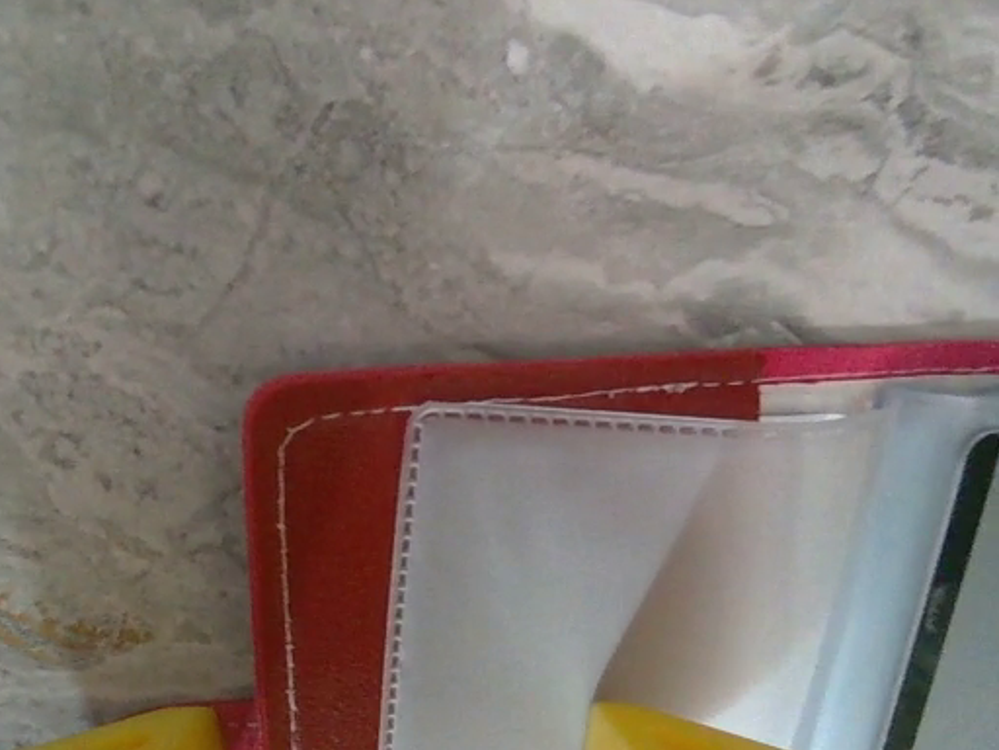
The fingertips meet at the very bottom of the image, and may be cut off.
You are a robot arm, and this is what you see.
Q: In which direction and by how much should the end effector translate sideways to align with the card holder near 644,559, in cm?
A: Right by 3.1 cm.
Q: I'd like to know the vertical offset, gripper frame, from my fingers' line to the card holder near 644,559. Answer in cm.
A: Up by 1.9 cm.
